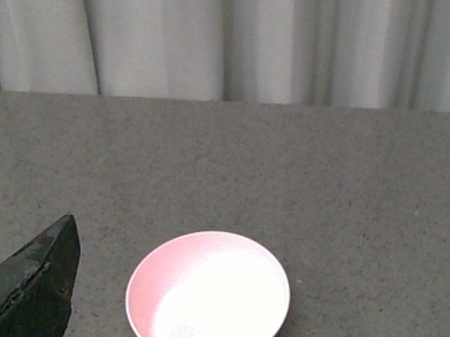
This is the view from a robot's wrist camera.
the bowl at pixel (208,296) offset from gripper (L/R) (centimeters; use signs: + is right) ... -3.8
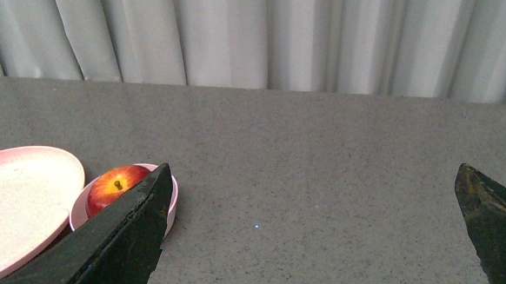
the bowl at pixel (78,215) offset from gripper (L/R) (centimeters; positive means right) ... -24.2
